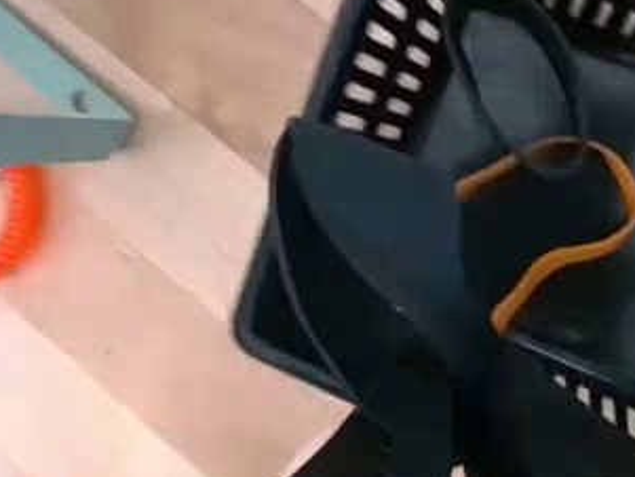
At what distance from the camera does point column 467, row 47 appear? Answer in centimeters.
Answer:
That's 18.3cm.
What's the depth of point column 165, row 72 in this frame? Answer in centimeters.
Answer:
Somewhere near 21.7cm.
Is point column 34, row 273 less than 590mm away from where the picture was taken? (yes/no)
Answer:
yes
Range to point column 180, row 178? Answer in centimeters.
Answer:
Somewhere near 21.9cm.
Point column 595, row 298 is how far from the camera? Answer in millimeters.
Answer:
The camera is 180mm from point column 595, row 298.
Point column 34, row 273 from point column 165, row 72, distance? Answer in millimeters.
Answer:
Approximately 82mm.
